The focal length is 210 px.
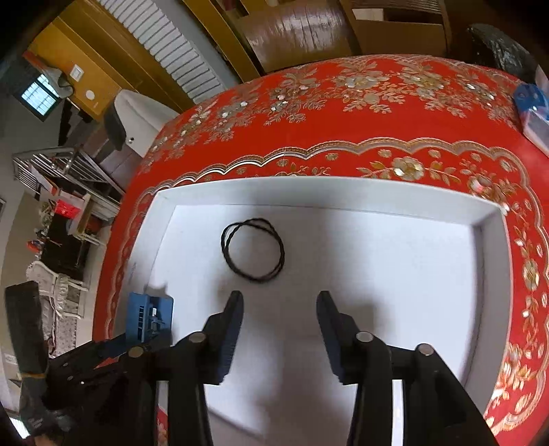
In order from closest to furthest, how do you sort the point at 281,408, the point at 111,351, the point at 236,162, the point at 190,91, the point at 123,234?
the point at 281,408, the point at 111,351, the point at 236,162, the point at 123,234, the point at 190,91

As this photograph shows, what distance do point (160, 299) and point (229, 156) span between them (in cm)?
18.6

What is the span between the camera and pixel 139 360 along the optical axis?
0.060 metres

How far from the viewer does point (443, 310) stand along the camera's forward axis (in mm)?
104

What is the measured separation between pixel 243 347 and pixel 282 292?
0.054 m

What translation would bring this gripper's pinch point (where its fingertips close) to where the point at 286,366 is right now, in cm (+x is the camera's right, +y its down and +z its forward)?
(0.6, 5.1, 0.3)

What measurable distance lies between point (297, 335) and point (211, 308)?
0.259 ft

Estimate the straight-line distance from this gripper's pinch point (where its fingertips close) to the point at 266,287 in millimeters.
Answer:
32

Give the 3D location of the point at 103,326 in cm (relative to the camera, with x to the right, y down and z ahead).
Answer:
(-29.1, 14.0, 24.6)

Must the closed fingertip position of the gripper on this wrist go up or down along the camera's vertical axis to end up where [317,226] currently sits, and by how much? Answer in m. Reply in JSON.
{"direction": "up", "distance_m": 0.049}

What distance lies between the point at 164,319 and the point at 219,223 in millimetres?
113

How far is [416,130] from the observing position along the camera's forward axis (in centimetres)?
15.9

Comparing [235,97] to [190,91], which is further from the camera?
[190,91]

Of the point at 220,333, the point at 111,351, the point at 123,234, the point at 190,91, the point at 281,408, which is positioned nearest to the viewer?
the point at 220,333

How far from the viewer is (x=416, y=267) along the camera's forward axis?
12.3cm

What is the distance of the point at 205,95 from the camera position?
0.773 metres

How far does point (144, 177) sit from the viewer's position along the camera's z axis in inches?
13.53

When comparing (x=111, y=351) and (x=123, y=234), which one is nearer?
(x=111, y=351)

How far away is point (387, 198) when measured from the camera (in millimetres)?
132

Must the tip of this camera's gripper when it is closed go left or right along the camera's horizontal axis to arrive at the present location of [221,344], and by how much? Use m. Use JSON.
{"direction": "left", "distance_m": 0.023}

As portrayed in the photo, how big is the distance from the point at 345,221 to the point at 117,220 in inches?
16.26

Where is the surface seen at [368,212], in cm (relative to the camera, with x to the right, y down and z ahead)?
(7.0, -2.3, 14.9)

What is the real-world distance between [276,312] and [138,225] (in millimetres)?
269

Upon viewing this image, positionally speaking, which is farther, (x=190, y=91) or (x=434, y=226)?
(x=190, y=91)

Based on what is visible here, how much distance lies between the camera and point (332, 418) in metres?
0.105

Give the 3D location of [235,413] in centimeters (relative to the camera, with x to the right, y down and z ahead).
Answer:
(-3.3, 13.8, 12.9)

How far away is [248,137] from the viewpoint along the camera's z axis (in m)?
0.247
